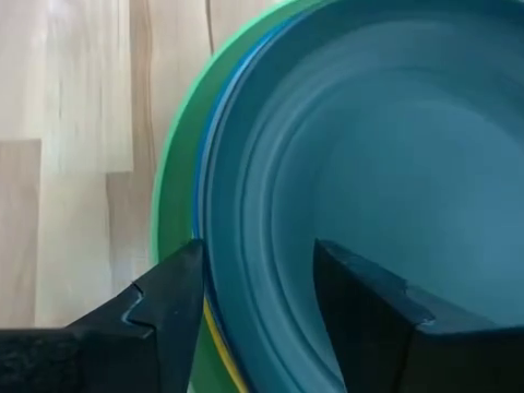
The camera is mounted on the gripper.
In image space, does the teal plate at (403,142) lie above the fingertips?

Yes.

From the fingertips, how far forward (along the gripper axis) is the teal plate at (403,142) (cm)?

Estimated 5.6cm.

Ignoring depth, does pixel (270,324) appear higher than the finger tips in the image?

No.

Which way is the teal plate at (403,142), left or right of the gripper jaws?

Confirmed: right.

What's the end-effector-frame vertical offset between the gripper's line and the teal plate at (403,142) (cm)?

You need 2.3cm up.

